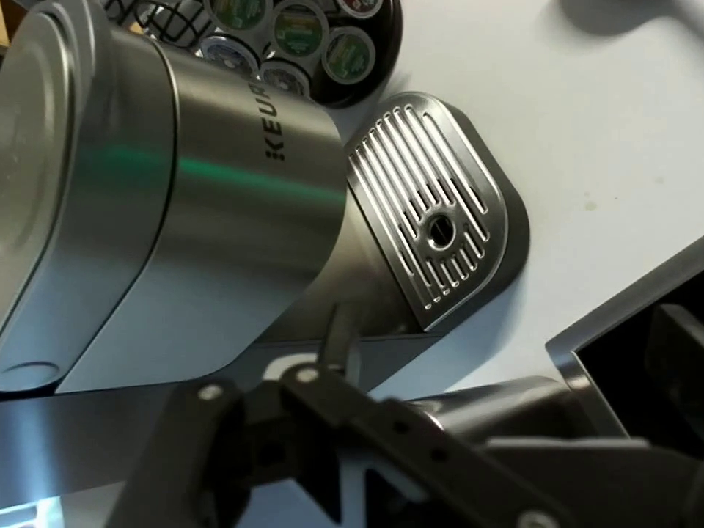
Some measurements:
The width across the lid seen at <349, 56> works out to 47 millimetres.
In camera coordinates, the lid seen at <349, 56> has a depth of 493 millimetres.
